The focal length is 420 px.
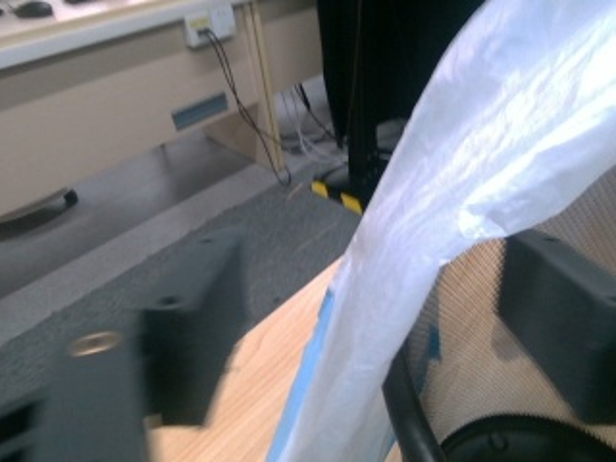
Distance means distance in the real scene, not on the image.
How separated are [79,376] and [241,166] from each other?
1.858 meters

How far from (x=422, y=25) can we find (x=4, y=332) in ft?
5.183

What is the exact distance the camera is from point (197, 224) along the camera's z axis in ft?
5.190

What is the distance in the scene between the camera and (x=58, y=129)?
1.193m

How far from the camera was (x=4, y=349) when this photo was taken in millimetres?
1232

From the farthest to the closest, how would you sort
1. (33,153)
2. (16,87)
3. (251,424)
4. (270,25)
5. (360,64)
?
1. (270,25)
2. (360,64)
3. (33,153)
4. (16,87)
5. (251,424)

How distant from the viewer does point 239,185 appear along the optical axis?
1751 millimetres

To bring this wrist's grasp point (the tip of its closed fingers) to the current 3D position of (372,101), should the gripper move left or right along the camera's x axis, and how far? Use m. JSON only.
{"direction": "right", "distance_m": 0.216}

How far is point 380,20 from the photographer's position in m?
1.319

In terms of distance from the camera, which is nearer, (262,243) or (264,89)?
(262,243)

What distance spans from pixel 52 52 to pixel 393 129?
4.380 ft

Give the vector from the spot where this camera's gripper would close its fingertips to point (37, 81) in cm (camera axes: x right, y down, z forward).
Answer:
(-70.9, -39.1, 99.4)

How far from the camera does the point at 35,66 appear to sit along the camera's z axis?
1.089 m

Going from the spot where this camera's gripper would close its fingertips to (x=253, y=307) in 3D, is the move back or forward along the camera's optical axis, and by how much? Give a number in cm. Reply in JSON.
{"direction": "forward", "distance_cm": 113.5}

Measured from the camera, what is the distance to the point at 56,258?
1.514m

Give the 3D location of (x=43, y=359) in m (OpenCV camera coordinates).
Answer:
(-0.729, 0.354, 1.190)

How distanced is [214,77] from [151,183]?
620 millimetres

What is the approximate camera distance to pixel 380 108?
152.7cm

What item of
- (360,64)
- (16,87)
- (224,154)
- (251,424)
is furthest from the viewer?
(224,154)

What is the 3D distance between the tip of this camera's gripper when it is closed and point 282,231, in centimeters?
138.9

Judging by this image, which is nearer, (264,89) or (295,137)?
(264,89)

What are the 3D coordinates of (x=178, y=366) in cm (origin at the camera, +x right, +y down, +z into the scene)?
(-2.3, 2.5, 7.7)

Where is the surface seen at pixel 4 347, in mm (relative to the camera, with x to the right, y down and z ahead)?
(-864, 333, 1236)

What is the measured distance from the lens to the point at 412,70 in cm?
141.1

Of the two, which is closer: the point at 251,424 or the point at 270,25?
the point at 251,424

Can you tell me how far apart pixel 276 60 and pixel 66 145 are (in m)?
0.773

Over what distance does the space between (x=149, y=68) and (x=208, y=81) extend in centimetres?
20.9
